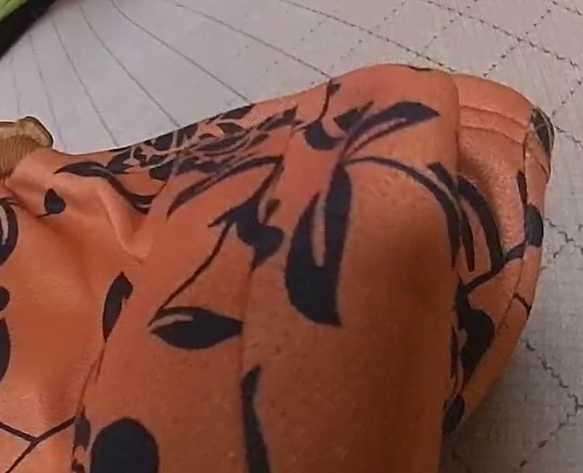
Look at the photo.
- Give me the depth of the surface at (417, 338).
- 0.067 m
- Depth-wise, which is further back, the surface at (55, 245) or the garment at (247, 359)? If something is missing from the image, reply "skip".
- The surface at (55, 245)
